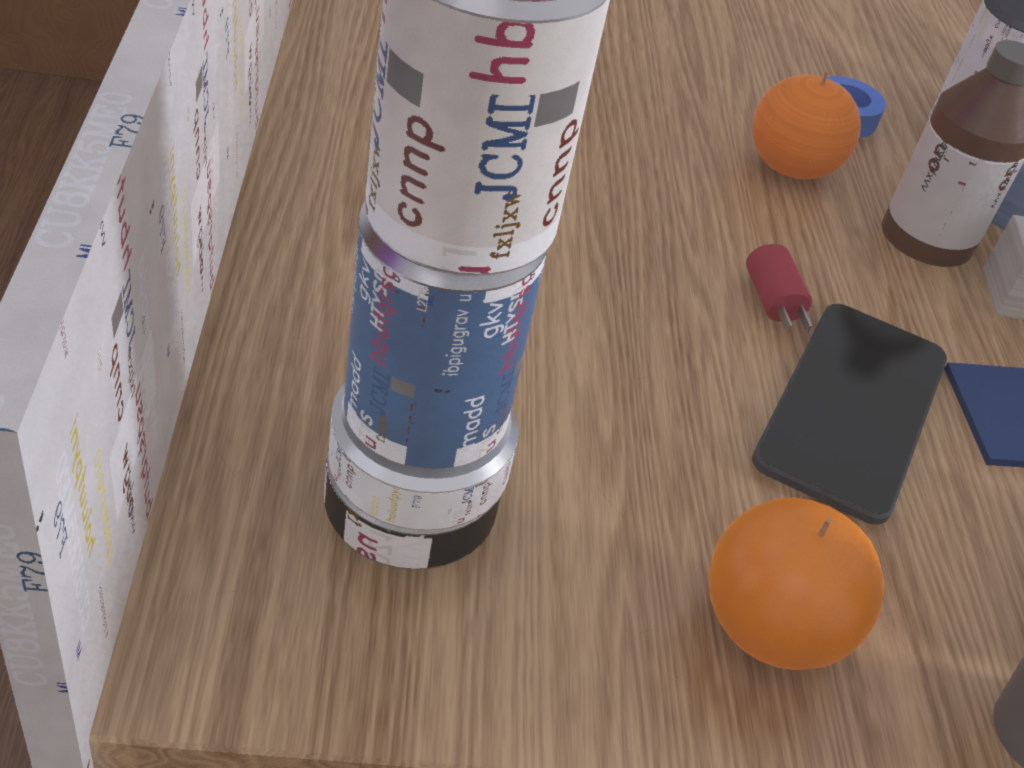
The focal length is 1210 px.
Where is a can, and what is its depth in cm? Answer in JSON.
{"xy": [433, 356], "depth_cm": 46.8}
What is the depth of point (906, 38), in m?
1.037
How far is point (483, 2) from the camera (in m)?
0.366
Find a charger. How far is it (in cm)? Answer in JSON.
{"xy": [779, 285], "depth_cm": 72.7}
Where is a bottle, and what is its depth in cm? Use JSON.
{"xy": [962, 164], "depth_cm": 75.5}
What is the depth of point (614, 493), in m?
0.621
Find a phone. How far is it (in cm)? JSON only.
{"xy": [852, 413], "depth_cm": 68.0}
